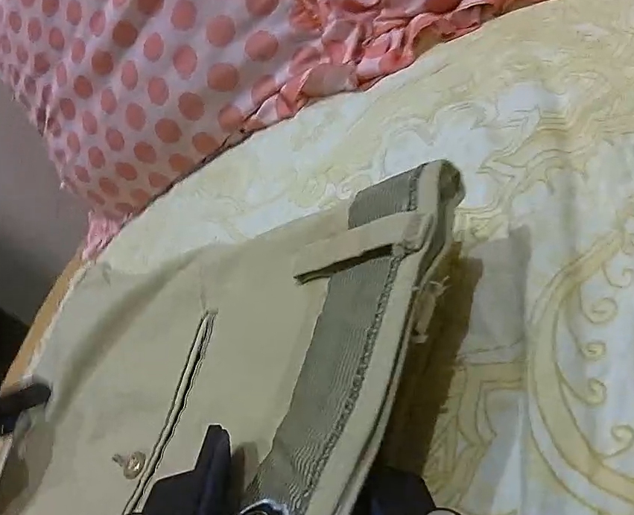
proximity winner pixel x=8, y=291 vs pixel x=625, y=24	Pixel x=625, y=24
measured depth of pixel x=156, y=177	48 centimeters
pixel x=541, y=96 depth (from camera)	18 centimeters
pixel x=371, y=103 range from camera	28 centimeters
